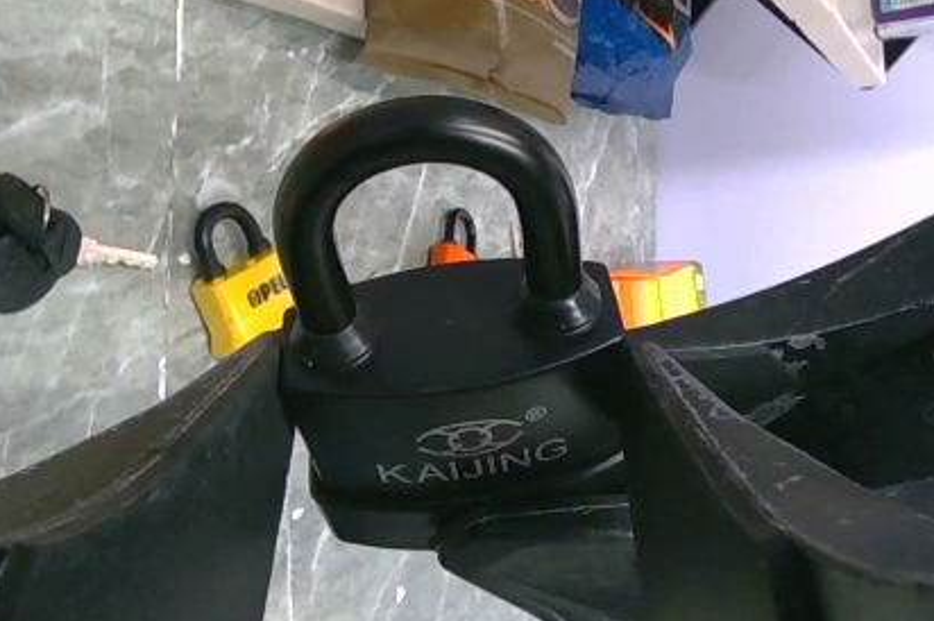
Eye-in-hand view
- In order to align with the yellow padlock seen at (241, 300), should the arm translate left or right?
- Left.
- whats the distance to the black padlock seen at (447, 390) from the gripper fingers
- 2 centimeters.
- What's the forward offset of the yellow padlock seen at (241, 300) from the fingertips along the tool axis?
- 14 centimeters.
